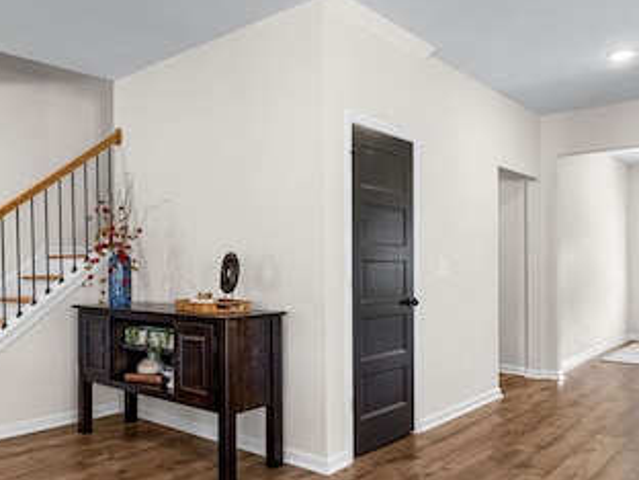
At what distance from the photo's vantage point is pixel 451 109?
459cm

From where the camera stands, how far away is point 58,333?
416 cm

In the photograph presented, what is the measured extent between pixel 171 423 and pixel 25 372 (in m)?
1.06

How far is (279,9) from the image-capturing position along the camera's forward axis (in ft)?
11.3

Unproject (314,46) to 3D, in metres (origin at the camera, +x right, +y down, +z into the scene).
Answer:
(-0.04, -1.07, 3.34)

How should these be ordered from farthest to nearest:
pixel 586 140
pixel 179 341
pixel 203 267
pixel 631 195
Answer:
pixel 631 195
pixel 586 140
pixel 203 267
pixel 179 341

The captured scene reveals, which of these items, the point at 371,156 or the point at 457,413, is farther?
the point at 457,413

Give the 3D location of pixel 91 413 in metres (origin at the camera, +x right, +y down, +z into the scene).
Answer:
(-1.59, 1.20, 3.96)

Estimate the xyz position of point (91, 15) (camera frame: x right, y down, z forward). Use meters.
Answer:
(-1.34, -1.31, 3.44)

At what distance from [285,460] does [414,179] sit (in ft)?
6.63

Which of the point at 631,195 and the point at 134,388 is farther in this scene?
the point at 631,195

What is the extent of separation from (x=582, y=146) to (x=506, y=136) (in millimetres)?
966

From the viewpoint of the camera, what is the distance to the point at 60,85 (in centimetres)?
505

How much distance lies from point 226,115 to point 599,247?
6.14m

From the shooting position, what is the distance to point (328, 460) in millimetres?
3223

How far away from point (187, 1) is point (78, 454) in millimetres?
2719

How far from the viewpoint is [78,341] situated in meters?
3.99

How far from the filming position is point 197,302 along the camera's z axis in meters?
3.36

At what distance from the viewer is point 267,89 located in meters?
3.57

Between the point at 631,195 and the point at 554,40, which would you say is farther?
the point at 631,195

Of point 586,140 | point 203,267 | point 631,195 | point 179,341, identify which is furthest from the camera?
point 631,195

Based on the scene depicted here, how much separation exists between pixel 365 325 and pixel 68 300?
2214 millimetres

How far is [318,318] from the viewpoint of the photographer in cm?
332
